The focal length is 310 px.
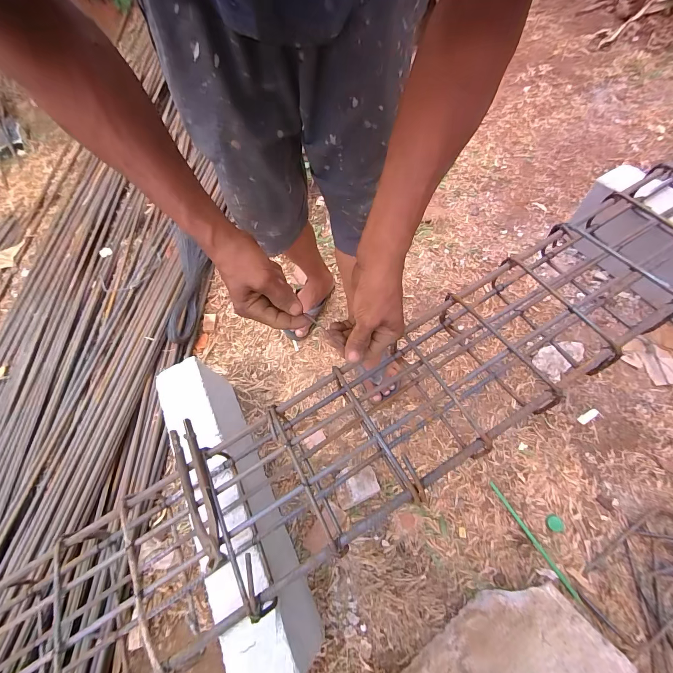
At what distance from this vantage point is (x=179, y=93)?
0.416 meters

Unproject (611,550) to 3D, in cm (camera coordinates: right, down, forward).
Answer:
(53.5, 41.7, 61.2)

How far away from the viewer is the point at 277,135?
46.6cm

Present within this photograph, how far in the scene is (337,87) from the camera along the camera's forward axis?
0.406 meters

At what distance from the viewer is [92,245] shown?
43.59 inches

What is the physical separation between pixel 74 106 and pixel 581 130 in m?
1.409

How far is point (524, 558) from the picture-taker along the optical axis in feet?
2.027

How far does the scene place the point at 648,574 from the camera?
589 millimetres

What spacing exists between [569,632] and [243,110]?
92.9cm

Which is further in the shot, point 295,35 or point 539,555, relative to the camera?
point 539,555

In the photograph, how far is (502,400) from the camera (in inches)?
29.84

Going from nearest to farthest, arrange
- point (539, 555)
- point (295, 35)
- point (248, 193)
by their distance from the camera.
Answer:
point (295, 35) < point (248, 193) < point (539, 555)

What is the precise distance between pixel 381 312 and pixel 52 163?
6.026ft

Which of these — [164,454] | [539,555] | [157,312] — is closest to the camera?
[539,555]

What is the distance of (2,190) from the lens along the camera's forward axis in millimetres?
1322

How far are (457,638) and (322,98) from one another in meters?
0.861

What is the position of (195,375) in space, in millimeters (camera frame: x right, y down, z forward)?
(-306, 85, 683)

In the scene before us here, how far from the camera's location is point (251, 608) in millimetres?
399

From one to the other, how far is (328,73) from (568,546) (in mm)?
907

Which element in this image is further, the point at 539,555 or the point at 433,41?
the point at 539,555

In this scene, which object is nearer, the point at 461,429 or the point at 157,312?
the point at 461,429

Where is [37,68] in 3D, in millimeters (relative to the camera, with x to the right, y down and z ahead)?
(-213, -191, 224)

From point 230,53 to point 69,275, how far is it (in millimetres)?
1026
